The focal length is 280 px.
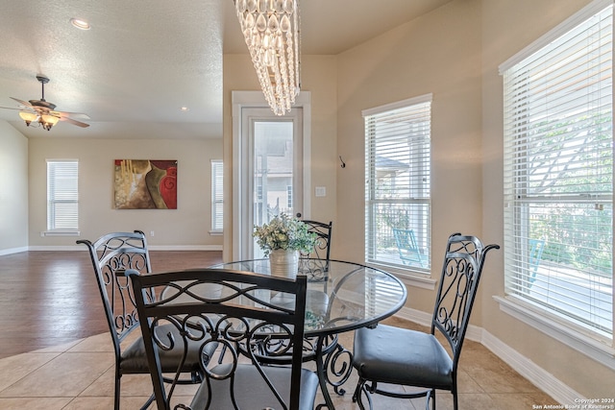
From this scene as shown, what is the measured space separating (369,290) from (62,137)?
8427 millimetres

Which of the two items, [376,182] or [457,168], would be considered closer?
[457,168]

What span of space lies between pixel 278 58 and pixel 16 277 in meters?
5.61

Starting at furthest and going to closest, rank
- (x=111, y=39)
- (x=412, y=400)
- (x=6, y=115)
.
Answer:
1. (x=6, y=115)
2. (x=111, y=39)
3. (x=412, y=400)

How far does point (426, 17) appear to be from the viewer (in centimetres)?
258

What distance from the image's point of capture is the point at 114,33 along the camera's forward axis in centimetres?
273

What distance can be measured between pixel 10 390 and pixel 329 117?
3.37 meters

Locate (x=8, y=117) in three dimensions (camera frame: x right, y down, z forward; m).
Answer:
(-6.35, -1.86, 5.93)

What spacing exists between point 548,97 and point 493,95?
0.46 meters

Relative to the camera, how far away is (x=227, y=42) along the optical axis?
2924 mm

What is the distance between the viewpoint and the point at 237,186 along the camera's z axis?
316 cm

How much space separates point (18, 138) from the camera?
21.3 ft

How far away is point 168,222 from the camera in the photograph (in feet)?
22.5

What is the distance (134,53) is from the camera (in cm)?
314

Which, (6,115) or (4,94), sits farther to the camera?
(6,115)

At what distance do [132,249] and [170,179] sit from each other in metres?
5.79

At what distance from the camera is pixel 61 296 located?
140 inches

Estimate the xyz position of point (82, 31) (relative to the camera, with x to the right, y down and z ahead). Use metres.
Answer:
(-2.17, -1.67, 2.69)

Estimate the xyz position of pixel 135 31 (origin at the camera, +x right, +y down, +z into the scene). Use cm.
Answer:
(-167, -168, 271)

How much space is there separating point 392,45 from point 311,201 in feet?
5.88

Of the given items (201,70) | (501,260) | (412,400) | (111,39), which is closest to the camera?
(412,400)

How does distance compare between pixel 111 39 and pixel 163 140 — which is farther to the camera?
pixel 163 140

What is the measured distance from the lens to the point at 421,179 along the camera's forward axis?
105 inches
